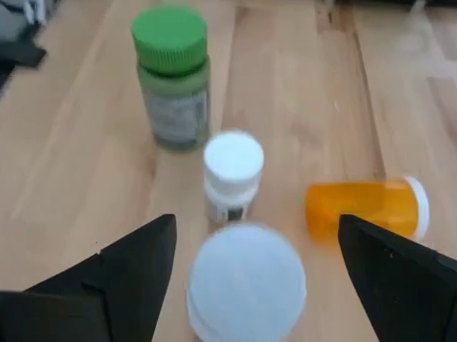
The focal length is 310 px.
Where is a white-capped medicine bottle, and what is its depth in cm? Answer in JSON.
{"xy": [244, 279], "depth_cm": 11.1}
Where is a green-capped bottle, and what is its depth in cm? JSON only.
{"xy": [171, 77], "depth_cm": 18.8}
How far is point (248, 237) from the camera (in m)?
0.119
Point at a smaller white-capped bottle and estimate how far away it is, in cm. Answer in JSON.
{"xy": [233, 176], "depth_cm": 16.6}
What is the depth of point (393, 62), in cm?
32.2
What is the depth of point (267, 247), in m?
0.117
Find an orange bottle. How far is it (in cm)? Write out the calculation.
Pixel: (363, 206)
Edge pixels: (305, 214), (428, 207)
Apparent size = √((428 − 305)² + (214 − 207)²) = 123 px
Real size ≈ 7.5 cm
Distance from the camera = focal length × real size ÷ apparent size = 310 × 7.5 ÷ 123 = 18.9 cm
